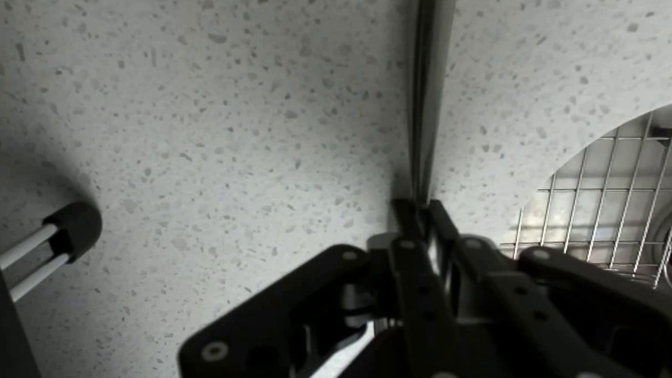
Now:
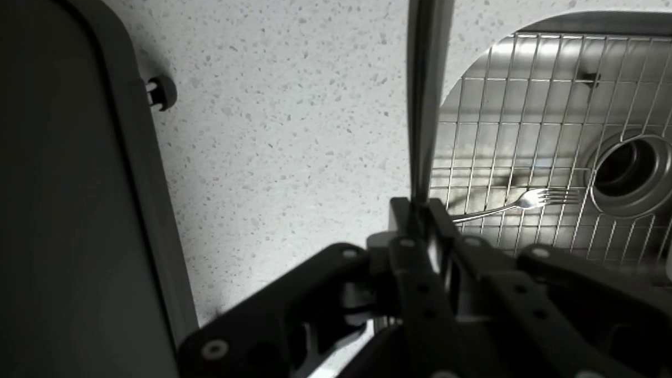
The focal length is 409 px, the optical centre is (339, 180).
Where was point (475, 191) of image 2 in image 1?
hidden
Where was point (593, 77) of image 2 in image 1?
[669, 133]
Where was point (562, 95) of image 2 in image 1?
[629, 154]
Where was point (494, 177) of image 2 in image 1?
hidden
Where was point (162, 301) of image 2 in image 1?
out of view
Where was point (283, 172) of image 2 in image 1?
hidden
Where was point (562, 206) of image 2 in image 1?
hidden
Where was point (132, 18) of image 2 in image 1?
[27, 117]
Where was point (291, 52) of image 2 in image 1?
[275, 161]
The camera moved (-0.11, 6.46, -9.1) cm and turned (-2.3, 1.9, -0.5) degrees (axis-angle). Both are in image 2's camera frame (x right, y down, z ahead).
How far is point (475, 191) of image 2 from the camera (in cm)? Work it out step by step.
Match in image 1: hidden, so can't triangulate
Estimated depth ~ 54.7 cm
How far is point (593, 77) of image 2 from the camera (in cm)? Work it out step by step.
Match in image 1: (669, 133)
Lens distortion: small
Without the rotation = (669, 133) rotated by (2.3, -1.9, 0.5) degrees = (649, 120)
Disparity in x = 649 - 593 = 56 px
Pixels from centre = 649 - 339 = 310 px
Depth = (focal length * move right - pixels from centre * move ahead) / disparity = (409 * (-0.11) - 310 * (-9.1)) / 56 = (-44.99 - (-2821)) / 56 = 2776.01 / 56 = 49.6 cm
